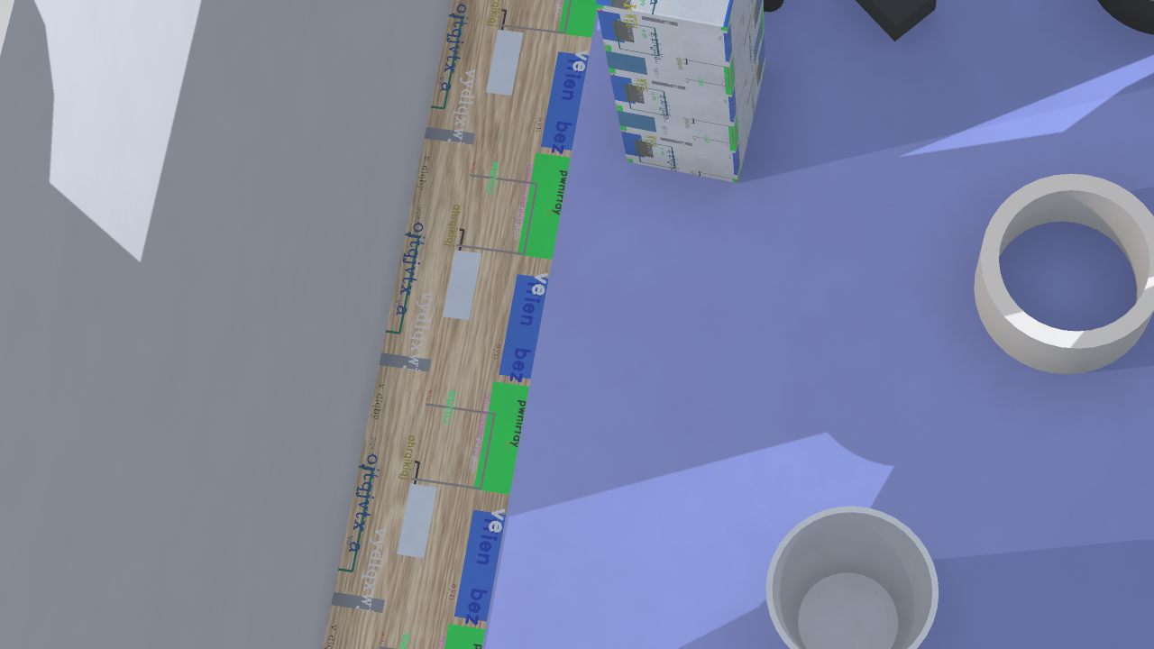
Work out whether pixel x=539, y=141 or the box at pixel x=685, y=80 is the more distant one.

pixel x=539, y=141

Work out whether pixel x=279, y=164 or the cup at pixel x=852, y=583 is the more distant one.

pixel x=279, y=164

Work out whether pixel x=290, y=155 or pixel x=771, y=18 is the more distant one.

pixel x=290, y=155

distance the cup at pixel x=852, y=583 and pixel x=771, y=18

0.32 m

how far apart pixel x=539, y=141 and the box at pixel x=685, y=80

1.06 m

what depth is pixel x=1101, y=189 at

1.18 m

Need depth of pixel x=898, y=3 from the camera.

1.25 m

